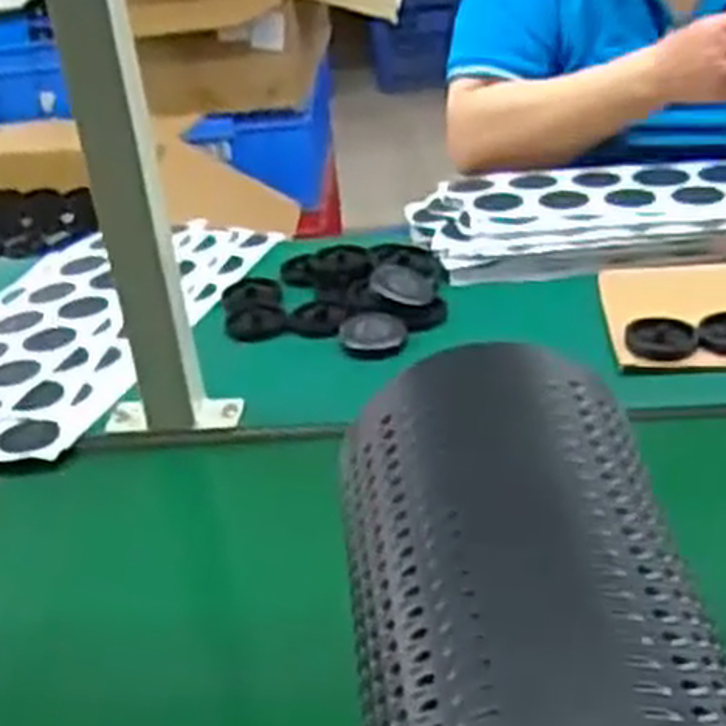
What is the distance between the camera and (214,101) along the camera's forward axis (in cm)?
207.8

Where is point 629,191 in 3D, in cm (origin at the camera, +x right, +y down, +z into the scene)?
(22.9, -14.7, 101.3)

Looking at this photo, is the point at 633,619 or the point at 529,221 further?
the point at 529,221

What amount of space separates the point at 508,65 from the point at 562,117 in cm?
9.3

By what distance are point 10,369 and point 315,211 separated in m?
1.453

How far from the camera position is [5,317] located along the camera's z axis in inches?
39.97

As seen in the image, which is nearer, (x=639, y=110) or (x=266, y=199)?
(x=639, y=110)

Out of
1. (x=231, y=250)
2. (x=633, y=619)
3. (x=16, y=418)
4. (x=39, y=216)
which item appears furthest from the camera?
(x=39, y=216)

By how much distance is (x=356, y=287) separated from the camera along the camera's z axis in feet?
3.234

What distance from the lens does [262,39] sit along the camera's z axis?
2056 mm

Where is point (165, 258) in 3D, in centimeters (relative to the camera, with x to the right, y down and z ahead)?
(-13.0, -6.9, 77.7)

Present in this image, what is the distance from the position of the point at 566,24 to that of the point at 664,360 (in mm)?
417

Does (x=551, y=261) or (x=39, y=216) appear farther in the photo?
(x=39, y=216)

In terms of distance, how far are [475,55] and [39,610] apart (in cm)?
65.9

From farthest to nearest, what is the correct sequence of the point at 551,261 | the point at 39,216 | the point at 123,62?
the point at 39,216 > the point at 551,261 > the point at 123,62

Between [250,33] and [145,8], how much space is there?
237 mm

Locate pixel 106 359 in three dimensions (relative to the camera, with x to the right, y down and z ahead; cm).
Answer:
(-20.7, -0.3, 94.5)

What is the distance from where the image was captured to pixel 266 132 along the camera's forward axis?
2.128m

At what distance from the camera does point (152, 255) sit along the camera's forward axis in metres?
0.772

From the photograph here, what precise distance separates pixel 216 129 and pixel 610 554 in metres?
2.031

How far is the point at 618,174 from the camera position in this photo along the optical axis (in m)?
1.045

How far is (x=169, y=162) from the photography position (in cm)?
140.8

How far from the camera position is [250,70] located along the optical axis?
207.5 centimetres
